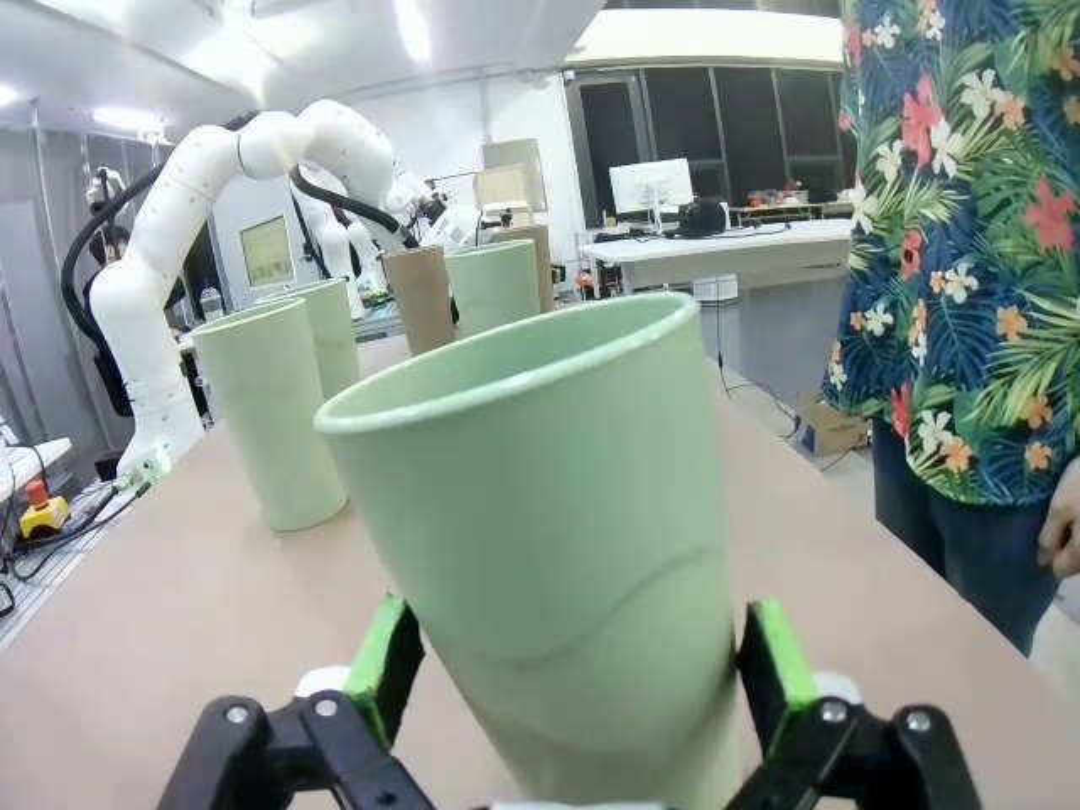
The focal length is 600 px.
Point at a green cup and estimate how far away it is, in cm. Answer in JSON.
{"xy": [576, 616], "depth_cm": 9.0}
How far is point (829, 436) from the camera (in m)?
2.18
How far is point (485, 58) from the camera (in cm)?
498.0
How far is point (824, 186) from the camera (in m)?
6.14
